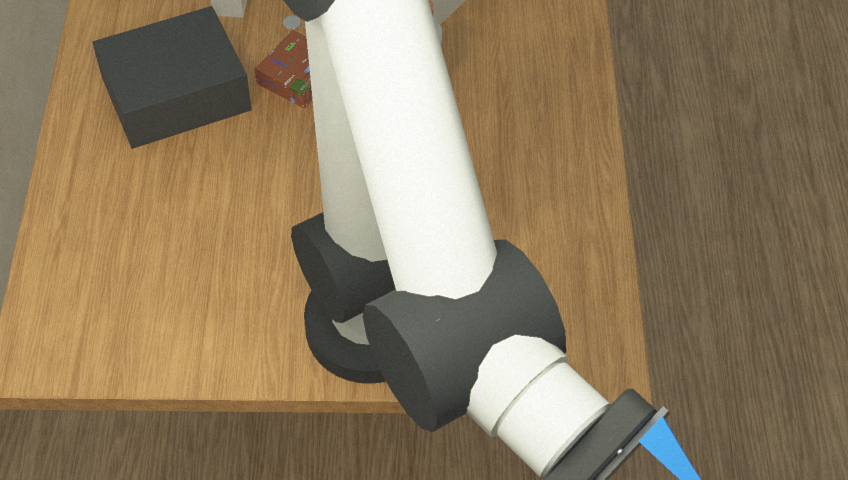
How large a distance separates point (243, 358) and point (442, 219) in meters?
0.51

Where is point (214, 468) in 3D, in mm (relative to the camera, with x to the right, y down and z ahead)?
(-347, 379, 2142)

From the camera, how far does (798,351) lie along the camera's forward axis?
229.5 centimetres

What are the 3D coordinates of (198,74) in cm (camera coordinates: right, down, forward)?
(-26.6, -19.6, 152.8)

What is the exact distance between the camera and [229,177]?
1.52m

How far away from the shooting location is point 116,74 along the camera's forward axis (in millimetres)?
1525

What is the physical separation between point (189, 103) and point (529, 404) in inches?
29.59

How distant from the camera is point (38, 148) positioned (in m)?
1.54

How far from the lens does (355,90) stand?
3.079ft

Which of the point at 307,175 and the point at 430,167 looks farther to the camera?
the point at 307,175

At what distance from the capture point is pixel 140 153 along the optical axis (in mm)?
1542

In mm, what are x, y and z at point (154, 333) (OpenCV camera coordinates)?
(-292, 101, 1401)

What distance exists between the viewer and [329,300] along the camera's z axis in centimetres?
126.8

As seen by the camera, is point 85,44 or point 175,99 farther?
point 85,44

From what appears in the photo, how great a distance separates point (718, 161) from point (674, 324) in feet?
1.30

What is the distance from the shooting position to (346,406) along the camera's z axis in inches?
53.95

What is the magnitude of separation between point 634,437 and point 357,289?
383 mm

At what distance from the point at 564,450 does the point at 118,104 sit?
2.624ft

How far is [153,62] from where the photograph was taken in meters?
1.54

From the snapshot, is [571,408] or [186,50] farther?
[186,50]

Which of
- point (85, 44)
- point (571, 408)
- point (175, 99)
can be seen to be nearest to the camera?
point (571, 408)

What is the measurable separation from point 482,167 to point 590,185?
0.425 feet

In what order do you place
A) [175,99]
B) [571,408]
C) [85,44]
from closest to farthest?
[571,408]
[175,99]
[85,44]
